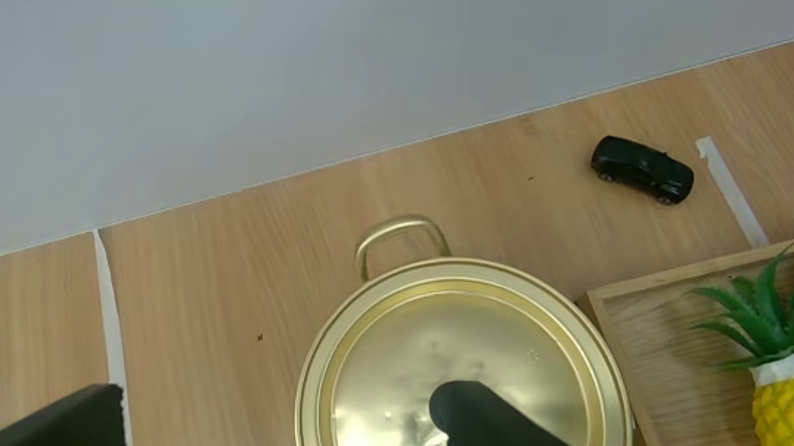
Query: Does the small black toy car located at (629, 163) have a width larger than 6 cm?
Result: Nope
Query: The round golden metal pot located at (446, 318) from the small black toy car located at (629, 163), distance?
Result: Roughly 18.3 cm.
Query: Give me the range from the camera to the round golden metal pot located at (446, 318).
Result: About 32.0 cm.
